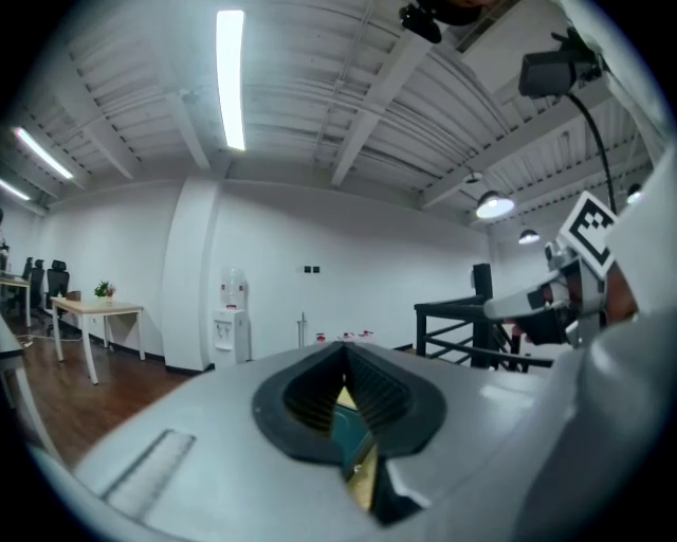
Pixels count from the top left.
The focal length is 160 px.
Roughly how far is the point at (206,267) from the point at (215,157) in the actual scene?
Best guess: 1.416 meters.

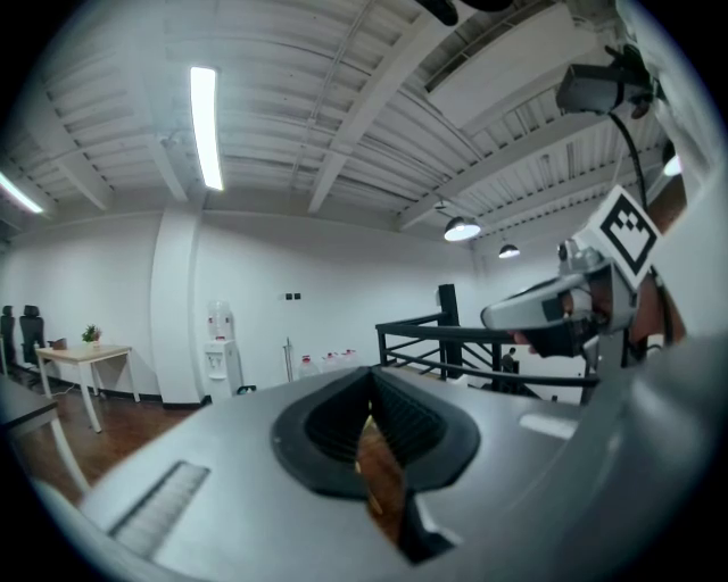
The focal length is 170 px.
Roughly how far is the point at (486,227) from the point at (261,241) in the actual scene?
Best guess: 5.304 meters.

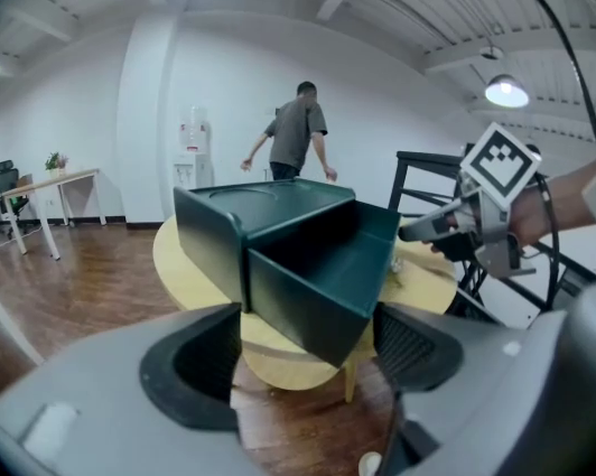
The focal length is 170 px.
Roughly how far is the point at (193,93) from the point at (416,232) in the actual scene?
Best guess: 2.169 meters.

